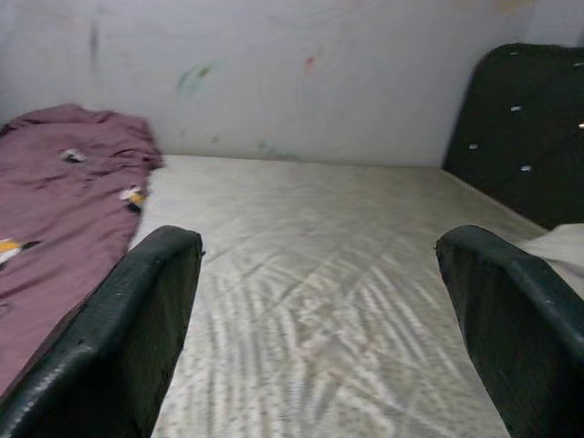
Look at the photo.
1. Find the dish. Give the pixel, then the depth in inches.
Not in the image
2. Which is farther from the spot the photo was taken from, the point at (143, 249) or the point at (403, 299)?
point at (403, 299)
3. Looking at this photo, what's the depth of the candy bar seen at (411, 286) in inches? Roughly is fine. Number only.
Not found
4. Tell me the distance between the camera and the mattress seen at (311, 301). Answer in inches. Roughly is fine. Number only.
29
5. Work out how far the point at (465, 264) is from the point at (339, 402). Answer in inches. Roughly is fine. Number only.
20
